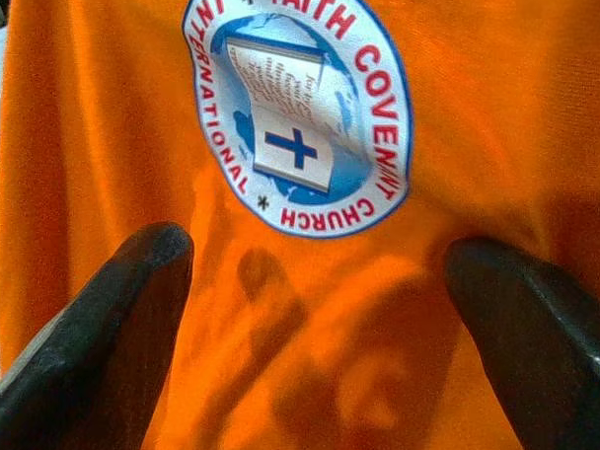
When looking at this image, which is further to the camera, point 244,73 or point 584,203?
point 244,73

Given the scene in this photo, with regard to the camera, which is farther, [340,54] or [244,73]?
[244,73]

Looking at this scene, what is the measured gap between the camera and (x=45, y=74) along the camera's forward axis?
0.14 metres

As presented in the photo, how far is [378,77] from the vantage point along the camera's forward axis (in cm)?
9.7

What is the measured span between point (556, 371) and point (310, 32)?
85mm

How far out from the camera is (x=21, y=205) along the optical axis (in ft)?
0.48

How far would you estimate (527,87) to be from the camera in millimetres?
76

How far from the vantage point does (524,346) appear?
73mm

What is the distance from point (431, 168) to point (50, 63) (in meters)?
0.14

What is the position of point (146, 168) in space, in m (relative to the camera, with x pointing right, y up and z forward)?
(-0.059, 0.022, 0.152)

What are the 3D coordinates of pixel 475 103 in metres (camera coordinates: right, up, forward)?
(0.037, 0.026, 0.083)

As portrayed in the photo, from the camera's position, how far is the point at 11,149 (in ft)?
0.48

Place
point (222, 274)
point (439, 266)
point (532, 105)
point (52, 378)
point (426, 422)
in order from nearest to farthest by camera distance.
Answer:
point (52, 378) < point (532, 105) < point (439, 266) < point (426, 422) < point (222, 274)

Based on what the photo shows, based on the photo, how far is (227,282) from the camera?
0.15 metres

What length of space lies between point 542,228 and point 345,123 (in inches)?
1.95

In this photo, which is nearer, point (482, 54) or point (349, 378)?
point (482, 54)

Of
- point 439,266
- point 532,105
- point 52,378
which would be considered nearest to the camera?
point 52,378

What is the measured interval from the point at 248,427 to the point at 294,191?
9.9 cm

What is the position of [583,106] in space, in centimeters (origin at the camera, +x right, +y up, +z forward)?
(5.2, 2.2, 7.3)

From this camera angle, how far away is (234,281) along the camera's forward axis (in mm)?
153

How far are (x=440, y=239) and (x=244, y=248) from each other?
0.07 metres

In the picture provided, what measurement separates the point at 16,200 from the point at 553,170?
6.64 inches

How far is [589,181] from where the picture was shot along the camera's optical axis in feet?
0.25
